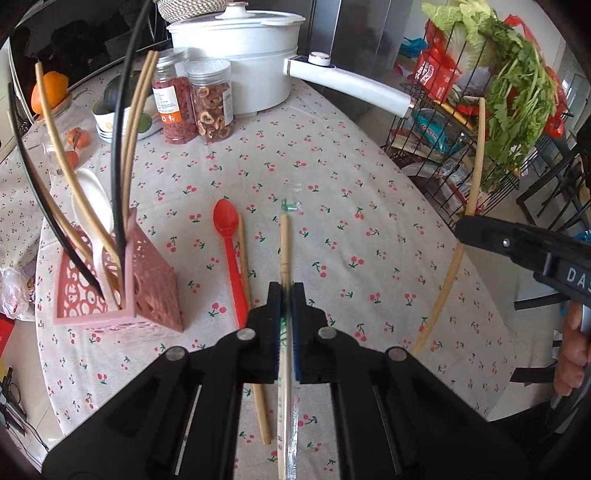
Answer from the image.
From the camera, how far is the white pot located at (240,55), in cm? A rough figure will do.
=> 24 centimetres
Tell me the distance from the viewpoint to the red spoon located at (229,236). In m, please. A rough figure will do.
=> 0.23 metres
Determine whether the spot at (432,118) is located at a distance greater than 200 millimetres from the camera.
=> yes
